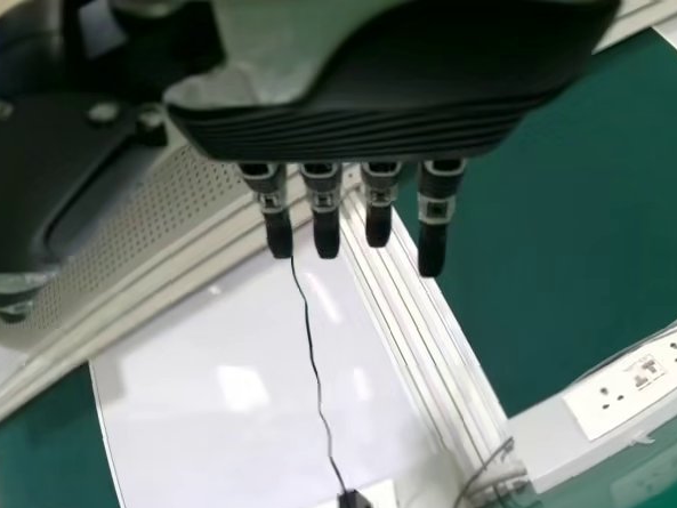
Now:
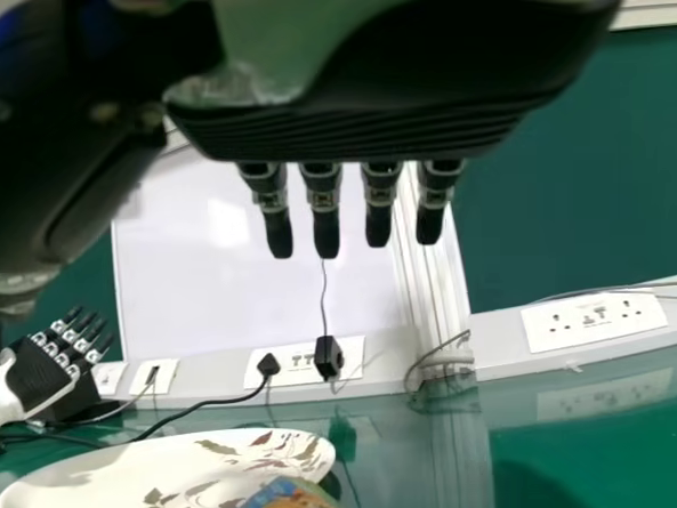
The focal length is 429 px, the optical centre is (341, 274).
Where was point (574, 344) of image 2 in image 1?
[634, 413]
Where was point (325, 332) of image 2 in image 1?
[344, 489]
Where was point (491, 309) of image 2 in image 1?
[529, 407]
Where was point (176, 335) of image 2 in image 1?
out of view
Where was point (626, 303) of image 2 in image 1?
[673, 345]
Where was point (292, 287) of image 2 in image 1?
[298, 441]
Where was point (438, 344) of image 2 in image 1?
[481, 464]
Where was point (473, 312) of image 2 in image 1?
[509, 416]
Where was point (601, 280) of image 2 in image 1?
[637, 332]
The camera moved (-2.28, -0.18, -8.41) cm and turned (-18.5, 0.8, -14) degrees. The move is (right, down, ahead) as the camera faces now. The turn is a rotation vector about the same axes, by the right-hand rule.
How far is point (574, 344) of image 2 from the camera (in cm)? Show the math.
In image 1: (634, 413)
Lens distortion: too large to triangulate
Depth ~ 56.1 cm
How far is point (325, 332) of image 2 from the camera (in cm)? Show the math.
In image 1: (344, 489)
Lens distortion: too large to triangulate
Depth ~ 74.4 cm
